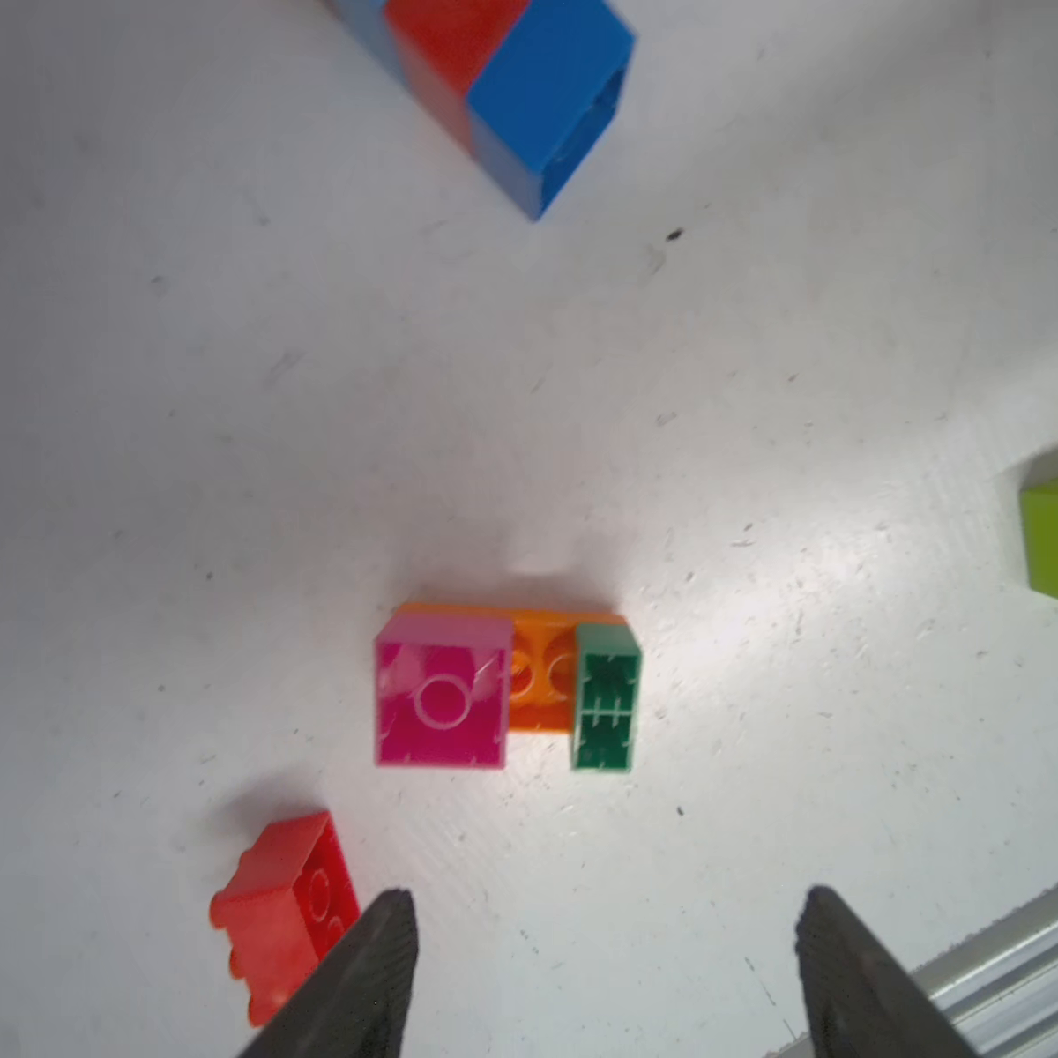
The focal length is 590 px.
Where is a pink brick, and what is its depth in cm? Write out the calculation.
Pixel: (445, 659)
Edge pixels: (377, 688), (509, 692)
Size in the image = sqrt((509 - 377)^2 + (692 - 688)^2) = 132 px
Physical size ≈ 3.2 cm
Depth = focal length * physical size / size in the image = 590 * 3.2 / 132 = 14.3 cm
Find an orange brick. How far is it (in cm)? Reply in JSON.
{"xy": [545, 629], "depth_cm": 16.1}
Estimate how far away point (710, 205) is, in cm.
15.2
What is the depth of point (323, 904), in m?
0.169
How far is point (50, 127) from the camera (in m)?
0.136
